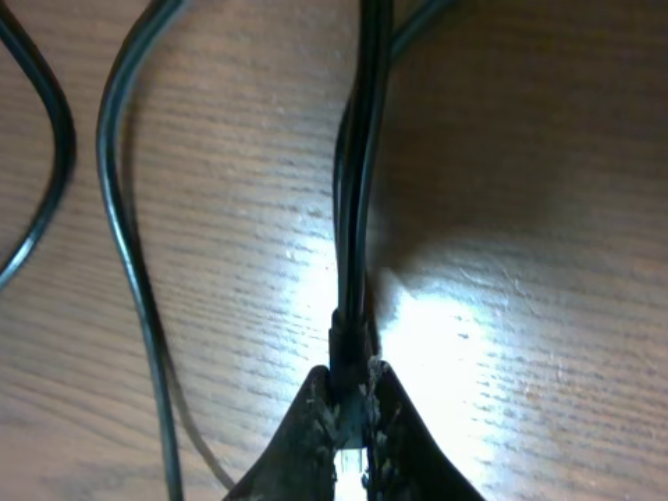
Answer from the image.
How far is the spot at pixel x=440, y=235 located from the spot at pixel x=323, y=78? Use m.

approx. 0.047 m

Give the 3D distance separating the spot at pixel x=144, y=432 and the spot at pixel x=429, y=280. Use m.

approx. 0.118 m

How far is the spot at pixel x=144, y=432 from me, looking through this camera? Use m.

approx. 0.162 m

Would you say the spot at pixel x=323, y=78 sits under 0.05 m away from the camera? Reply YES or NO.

NO

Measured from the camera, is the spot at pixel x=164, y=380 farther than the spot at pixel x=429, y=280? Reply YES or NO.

YES

